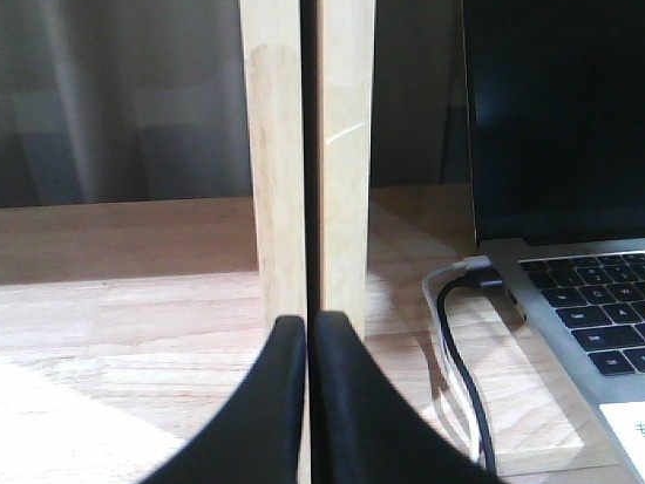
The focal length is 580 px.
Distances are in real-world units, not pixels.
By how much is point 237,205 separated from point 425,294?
20.5cm

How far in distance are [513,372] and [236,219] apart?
9.96 inches

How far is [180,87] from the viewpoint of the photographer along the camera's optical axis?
57.2cm

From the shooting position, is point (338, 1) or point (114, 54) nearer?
point (338, 1)

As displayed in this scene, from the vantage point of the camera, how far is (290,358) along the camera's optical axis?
9.7 cm

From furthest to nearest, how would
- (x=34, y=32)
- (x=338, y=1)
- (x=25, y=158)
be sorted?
(x=25, y=158), (x=34, y=32), (x=338, y=1)

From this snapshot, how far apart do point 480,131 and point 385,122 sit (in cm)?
18.8

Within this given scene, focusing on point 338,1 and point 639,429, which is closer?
point 338,1

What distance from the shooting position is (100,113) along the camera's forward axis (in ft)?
1.876

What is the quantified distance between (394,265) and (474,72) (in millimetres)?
153

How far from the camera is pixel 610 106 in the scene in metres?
0.428

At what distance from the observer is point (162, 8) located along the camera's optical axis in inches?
20.89

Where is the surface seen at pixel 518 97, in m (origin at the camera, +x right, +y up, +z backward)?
(0.143, 0.105, -0.422)

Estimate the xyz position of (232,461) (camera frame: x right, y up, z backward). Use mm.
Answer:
(-10, -26, -69)

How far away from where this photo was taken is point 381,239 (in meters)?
0.463

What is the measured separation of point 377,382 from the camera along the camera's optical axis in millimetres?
90

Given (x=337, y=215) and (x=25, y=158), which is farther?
(x=25, y=158)

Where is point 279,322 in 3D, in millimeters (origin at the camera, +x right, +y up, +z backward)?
(-8, -16, -112)

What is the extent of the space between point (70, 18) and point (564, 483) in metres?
0.526

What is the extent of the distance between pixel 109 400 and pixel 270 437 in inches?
10.75

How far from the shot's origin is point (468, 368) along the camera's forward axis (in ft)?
1.120

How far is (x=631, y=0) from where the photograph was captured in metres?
0.416

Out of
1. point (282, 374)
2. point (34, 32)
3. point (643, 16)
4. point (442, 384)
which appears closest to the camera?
point (282, 374)
